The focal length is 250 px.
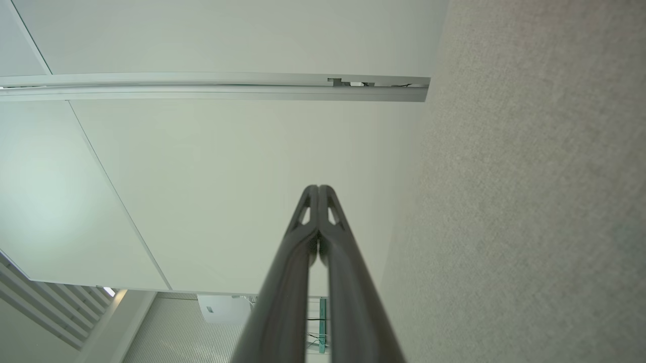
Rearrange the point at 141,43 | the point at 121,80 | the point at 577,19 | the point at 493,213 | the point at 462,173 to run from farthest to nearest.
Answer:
1. the point at 121,80
2. the point at 141,43
3. the point at 462,173
4. the point at 493,213
5. the point at 577,19

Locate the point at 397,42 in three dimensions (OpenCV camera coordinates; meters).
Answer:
(0.175, -0.315, 0.572)

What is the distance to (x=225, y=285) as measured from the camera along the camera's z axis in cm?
119.7

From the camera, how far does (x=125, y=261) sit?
107.5 centimetres

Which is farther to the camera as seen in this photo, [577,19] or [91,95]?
[91,95]

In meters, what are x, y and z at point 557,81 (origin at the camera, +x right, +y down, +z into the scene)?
(0.137, -0.056, 0.137)

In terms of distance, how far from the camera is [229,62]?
0.606m

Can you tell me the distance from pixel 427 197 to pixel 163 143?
76.0 cm

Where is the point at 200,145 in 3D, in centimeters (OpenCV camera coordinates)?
(-36.8, -9.7, 74.4)

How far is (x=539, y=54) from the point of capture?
0.492 ft

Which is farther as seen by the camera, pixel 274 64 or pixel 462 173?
pixel 274 64

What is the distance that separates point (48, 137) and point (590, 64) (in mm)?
1164

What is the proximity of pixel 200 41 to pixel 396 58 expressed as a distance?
470 millimetres

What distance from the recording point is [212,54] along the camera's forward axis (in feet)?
1.955

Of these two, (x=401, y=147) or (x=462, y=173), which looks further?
(x=401, y=147)

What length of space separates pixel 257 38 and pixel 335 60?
189mm

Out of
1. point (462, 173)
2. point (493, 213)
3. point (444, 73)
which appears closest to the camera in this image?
point (493, 213)

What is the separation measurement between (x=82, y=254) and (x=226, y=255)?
0.661 meters

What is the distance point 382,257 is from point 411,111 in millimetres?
638

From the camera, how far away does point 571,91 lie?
5.08 inches

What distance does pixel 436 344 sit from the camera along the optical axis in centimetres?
27.9

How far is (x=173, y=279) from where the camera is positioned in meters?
1.169

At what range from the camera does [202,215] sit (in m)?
0.914
